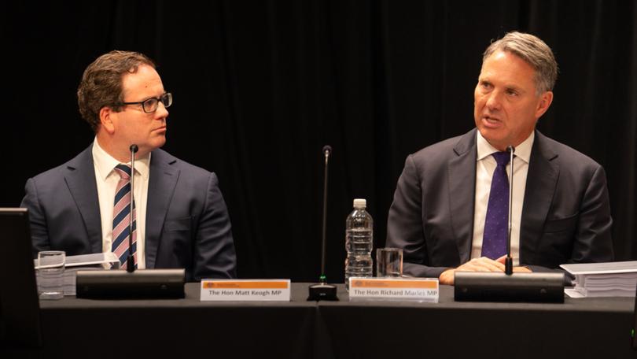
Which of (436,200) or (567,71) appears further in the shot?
(567,71)

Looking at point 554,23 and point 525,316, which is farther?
point 554,23

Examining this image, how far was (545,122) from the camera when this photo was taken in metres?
8.62

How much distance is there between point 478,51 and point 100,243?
9.70ft

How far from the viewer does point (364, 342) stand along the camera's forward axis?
428cm

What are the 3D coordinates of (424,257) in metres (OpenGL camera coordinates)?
(0.43, -0.32, -6.65)

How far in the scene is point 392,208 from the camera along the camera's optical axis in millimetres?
6754

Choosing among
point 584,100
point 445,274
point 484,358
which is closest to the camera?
point 484,358

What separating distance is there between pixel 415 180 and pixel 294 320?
2.47m

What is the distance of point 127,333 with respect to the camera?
4.27 m

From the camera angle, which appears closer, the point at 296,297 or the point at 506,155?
the point at 296,297

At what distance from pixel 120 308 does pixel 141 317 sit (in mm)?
61

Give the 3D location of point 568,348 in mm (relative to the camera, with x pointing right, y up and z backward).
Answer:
(653, -440, -4227)

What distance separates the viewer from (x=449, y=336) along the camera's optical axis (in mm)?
4258

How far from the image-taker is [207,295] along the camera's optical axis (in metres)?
4.44

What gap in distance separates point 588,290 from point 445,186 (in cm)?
192

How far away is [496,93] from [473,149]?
0.99ft

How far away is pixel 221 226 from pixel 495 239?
1.14 metres

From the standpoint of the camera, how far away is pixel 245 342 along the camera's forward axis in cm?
428

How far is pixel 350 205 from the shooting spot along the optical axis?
29.4ft

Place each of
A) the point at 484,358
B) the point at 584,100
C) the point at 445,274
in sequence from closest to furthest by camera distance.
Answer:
the point at 484,358, the point at 445,274, the point at 584,100

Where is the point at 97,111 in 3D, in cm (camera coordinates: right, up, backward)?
(-91, 28, -669)

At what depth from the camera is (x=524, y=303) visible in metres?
4.43
